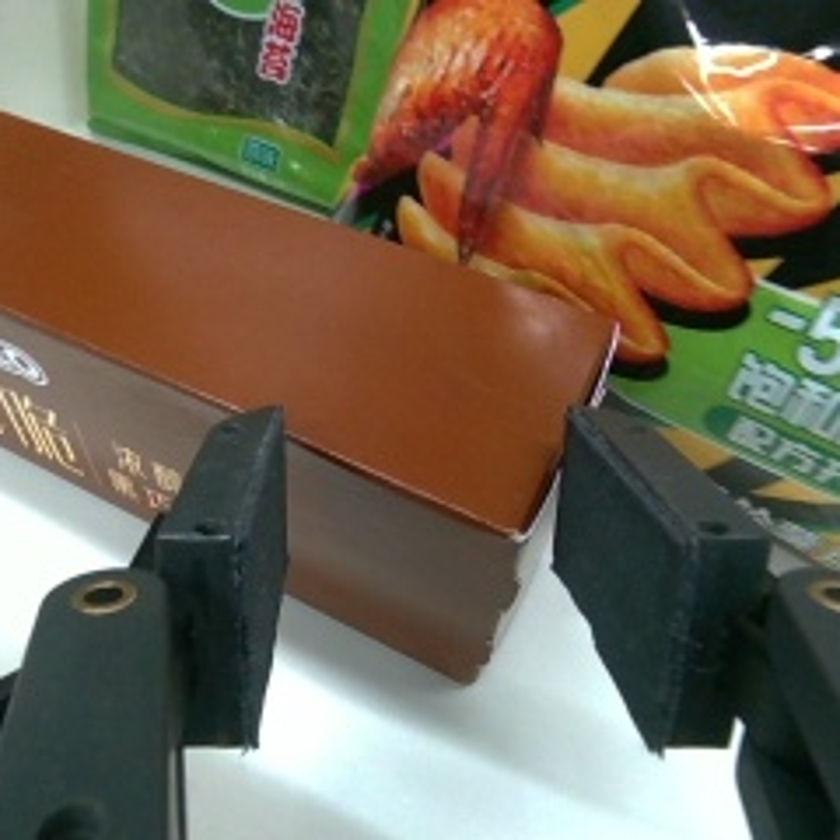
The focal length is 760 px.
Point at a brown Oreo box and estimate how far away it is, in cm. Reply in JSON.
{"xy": [145, 299], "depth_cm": 13.0}
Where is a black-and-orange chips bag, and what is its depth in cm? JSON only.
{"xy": [810, 225], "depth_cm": 11.4}
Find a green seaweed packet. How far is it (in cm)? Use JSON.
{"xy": [215, 68], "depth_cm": 21.8}
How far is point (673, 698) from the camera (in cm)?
7.4
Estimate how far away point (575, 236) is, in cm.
13.4
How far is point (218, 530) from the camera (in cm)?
7.0
